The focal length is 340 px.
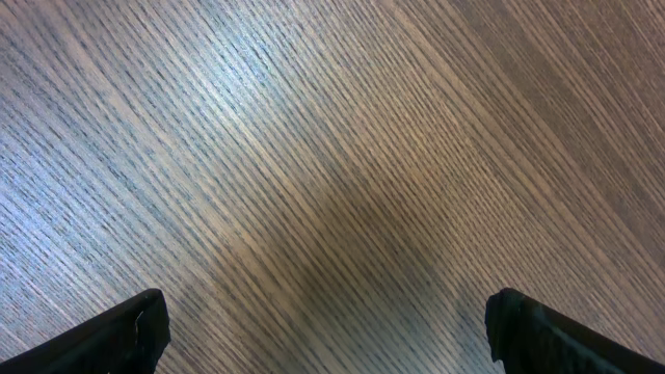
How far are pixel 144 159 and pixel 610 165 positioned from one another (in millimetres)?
175

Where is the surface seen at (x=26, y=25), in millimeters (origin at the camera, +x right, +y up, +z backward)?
(-99, 52, -108)

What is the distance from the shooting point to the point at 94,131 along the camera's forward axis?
111 mm

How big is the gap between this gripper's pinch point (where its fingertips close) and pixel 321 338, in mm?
36

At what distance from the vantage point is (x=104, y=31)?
0.11 m

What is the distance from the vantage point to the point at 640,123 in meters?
0.13

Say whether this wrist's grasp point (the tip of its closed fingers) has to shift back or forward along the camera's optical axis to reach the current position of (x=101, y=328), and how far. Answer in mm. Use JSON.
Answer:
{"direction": "back", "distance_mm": 26}

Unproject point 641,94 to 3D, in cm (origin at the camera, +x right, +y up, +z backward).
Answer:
(12.2, 3.7, -13.2)

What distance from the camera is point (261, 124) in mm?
117

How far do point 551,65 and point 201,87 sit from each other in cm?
12.9

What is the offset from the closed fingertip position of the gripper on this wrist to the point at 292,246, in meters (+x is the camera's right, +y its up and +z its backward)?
(-0.014, 0.013, -0.026)

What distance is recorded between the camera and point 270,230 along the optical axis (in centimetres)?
12.0

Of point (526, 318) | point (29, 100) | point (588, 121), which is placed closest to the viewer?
point (526, 318)

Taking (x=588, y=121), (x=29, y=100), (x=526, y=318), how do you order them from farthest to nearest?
(x=588, y=121) → (x=29, y=100) → (x=526, y=318)

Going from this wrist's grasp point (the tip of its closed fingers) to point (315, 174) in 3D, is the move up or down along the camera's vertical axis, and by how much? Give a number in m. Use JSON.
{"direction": "up", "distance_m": 0.039}

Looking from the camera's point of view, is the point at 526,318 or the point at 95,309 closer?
the point at 526,318

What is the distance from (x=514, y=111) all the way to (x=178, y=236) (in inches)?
5.16

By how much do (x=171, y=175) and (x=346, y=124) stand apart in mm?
63

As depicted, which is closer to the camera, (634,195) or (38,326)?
(38,326)

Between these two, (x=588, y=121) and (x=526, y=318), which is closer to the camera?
(x=526, y=318)

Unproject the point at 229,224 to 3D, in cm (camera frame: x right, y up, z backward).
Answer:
(-3.7, -1.3, -11.8)

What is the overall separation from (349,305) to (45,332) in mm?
104

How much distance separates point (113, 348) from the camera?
0.07 m

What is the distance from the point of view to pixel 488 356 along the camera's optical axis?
0.431ft

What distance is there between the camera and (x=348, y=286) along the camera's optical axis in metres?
0.12

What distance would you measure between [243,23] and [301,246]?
80 mm

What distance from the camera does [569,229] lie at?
13.2 cm
